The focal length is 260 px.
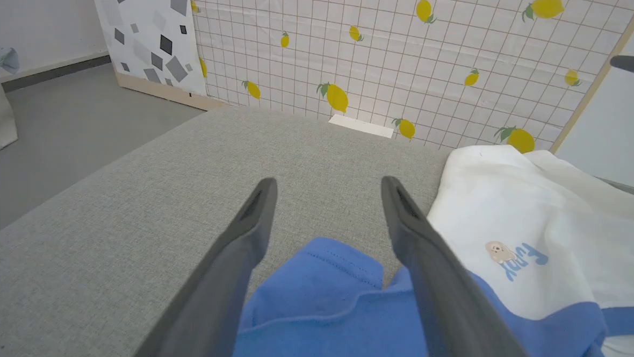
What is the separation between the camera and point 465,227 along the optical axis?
0.242m

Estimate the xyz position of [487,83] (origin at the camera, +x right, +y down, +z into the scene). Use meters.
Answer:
(0.477, -0.266, 0.710)

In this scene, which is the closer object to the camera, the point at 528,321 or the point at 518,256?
the point at 528,321

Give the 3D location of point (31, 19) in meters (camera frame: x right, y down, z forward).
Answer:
(-1.341, -0.744, 1.116)

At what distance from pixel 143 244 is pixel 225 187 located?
89 millimetres

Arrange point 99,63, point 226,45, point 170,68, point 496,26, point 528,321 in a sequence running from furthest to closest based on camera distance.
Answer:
point 99,63 > point 170,68 > point 226,45 > point 496,26 > point 528,321

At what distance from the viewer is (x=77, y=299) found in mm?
183

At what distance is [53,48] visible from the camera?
1239 mm

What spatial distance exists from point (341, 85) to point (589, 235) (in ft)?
2.439

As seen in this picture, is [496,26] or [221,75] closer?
[496,26]

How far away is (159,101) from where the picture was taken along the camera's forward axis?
1.180 meters

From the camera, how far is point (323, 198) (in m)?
0.274

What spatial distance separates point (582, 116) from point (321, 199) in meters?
1.041

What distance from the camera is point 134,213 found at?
247 mm

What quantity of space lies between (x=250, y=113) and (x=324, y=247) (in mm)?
301

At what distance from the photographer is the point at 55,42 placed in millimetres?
1239

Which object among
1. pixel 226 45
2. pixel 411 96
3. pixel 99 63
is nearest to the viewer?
pixel 411 96

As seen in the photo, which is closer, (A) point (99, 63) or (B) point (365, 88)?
(B) point (365, 88)

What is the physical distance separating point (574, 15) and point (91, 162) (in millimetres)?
1404

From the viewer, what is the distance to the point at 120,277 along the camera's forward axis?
19.7 centimetres

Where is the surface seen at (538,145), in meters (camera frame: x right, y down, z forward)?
(0.641, -0.096, 0.736)

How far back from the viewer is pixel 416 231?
81 millimetres

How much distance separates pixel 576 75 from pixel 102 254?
98.6 centimetres
